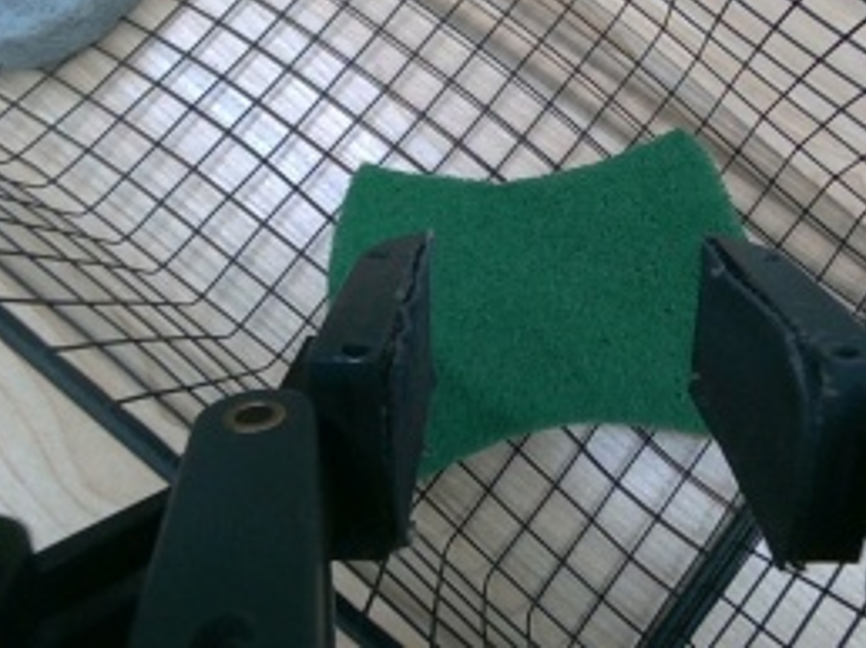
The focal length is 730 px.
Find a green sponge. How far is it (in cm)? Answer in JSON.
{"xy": [565, 260], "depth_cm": 19.4}
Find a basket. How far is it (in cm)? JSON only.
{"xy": [471, 8], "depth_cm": 21.4}
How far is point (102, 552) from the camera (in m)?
0.06
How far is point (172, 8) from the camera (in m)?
0.21
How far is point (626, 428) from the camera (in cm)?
19.0
